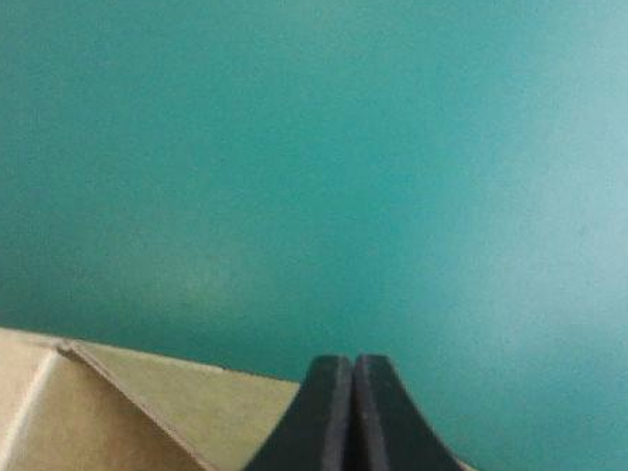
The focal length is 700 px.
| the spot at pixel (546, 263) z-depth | 28cm. |
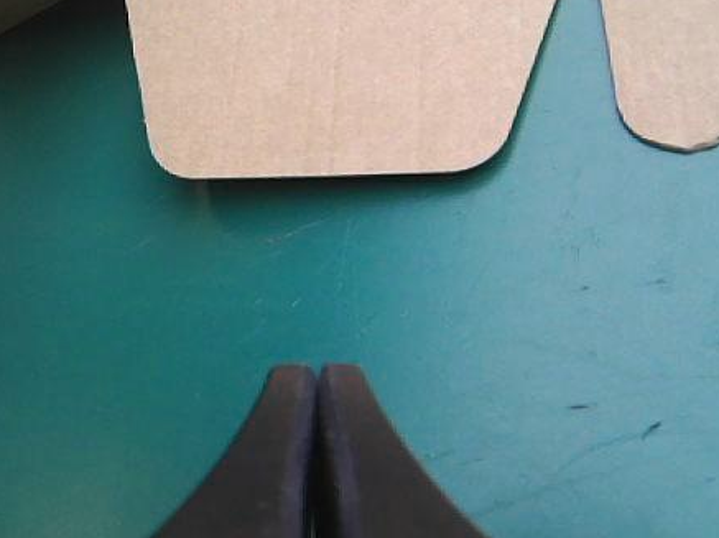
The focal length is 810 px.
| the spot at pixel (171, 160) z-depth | 28cm. |
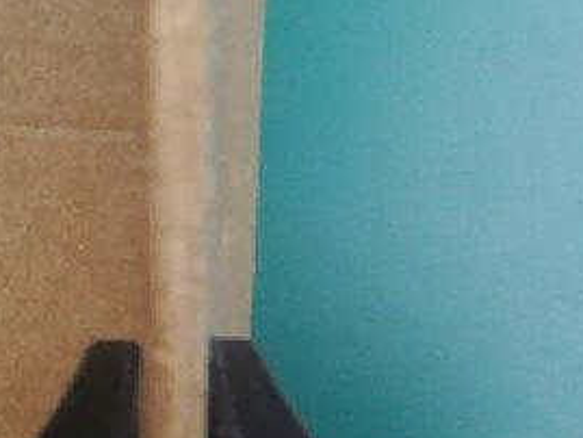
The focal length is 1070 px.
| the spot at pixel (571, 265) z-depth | 43cm. |
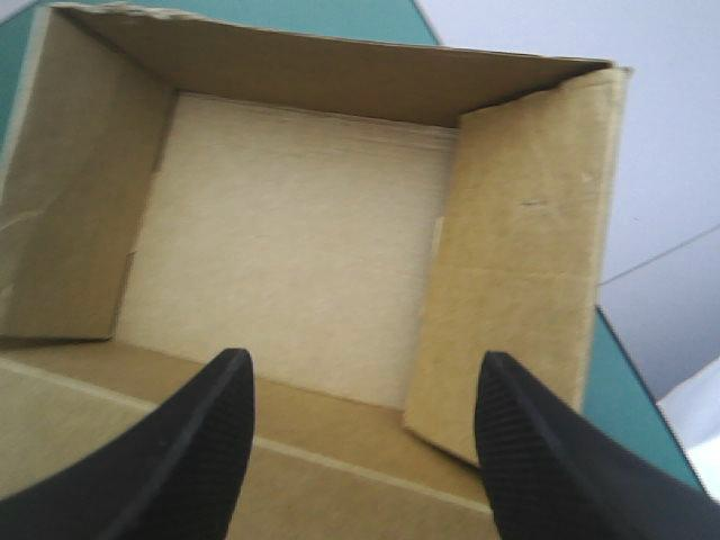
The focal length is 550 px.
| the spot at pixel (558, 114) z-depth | 27cm. |
